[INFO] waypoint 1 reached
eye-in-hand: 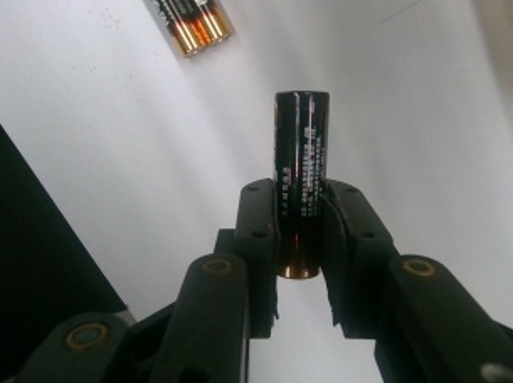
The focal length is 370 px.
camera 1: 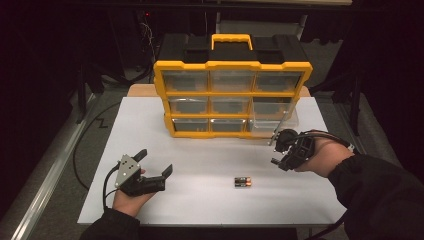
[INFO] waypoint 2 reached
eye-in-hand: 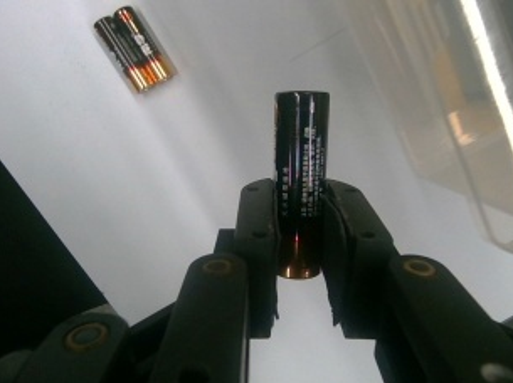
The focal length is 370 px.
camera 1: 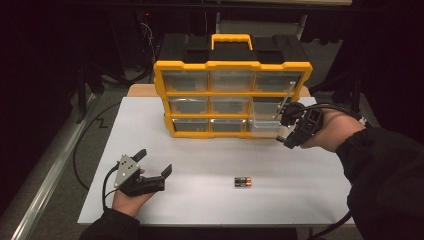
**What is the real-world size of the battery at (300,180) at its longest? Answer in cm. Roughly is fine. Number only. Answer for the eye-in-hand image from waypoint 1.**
5

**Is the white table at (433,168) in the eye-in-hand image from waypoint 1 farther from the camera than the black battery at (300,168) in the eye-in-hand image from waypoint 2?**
Yes.

